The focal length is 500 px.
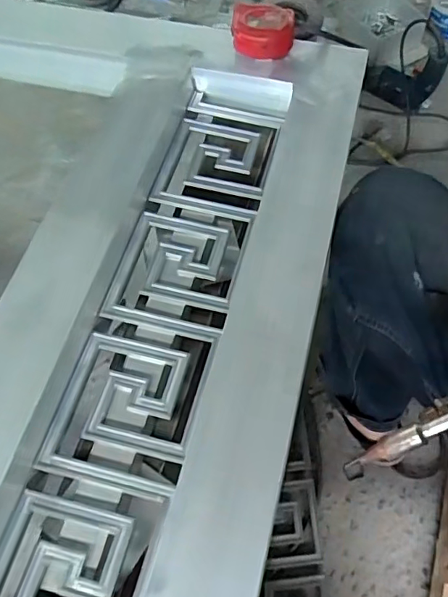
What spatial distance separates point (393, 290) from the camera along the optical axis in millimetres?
476

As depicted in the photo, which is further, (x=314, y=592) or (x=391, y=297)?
(x=314, y=592)

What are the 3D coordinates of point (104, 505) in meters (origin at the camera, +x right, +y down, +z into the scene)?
(-0.087, 0.152, 0.404)

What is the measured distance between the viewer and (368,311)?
0.513 meters

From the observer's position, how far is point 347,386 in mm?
737

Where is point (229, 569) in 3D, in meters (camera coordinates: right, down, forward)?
(0.006, 0.190, 0.381)

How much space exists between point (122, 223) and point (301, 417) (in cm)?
50.2

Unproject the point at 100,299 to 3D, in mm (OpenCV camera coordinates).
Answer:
(-110, -1, 470)

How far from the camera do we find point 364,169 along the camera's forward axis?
1.082 meters

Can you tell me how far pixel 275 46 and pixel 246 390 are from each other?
35.3 centimetres

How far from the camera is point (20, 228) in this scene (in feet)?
3.575

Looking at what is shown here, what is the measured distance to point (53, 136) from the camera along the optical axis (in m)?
1.178

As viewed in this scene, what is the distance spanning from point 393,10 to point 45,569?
4.905 feet

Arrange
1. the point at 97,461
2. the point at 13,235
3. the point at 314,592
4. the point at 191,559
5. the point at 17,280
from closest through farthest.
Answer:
the point at 191,559
the point at 97,461
the point at 17,280
the point at 314,592
the point at 13,235

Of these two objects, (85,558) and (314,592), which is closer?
(85,558)

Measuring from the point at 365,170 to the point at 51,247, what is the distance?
813mm

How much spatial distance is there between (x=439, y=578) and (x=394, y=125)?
3.006ft

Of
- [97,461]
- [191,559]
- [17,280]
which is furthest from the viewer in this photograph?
[17,280]

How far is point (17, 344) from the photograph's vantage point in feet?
1.428

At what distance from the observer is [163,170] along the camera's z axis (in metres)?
0.520

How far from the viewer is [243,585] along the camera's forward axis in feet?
1.241

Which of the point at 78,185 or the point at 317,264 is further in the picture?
the point at 78,185

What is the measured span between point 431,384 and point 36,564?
0.353m
